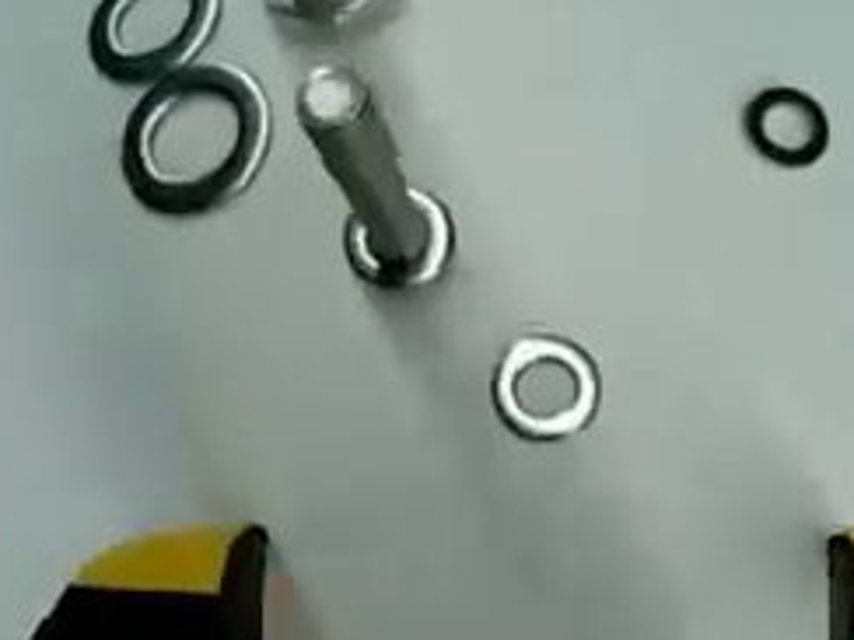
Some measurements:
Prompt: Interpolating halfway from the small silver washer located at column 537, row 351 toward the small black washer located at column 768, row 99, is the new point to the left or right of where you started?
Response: right

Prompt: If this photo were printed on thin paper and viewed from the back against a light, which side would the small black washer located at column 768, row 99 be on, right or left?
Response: left

